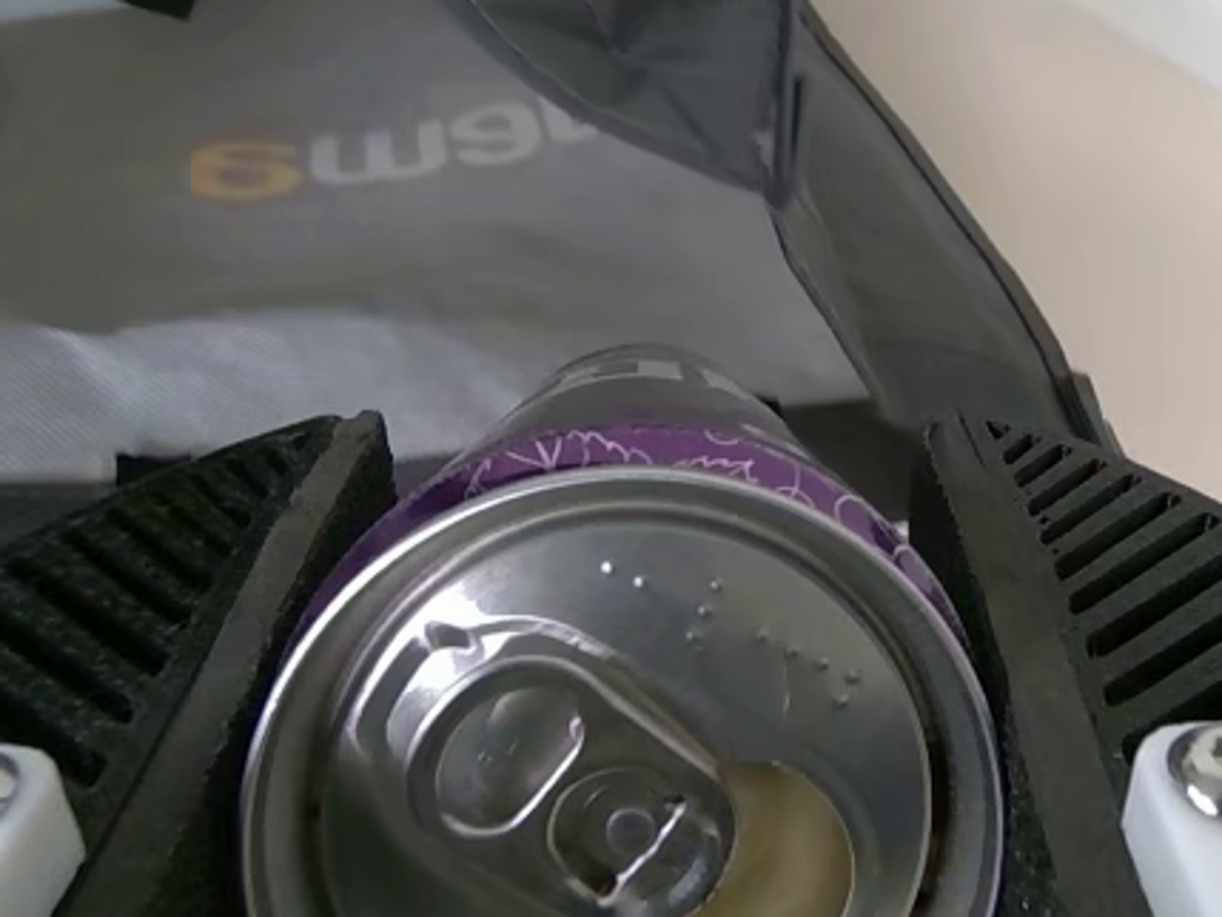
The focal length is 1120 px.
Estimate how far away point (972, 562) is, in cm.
9.2
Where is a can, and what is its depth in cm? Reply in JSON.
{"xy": [628, 756], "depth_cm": 7.9}
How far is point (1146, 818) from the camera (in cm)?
6.4
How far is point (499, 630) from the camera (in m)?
0.082
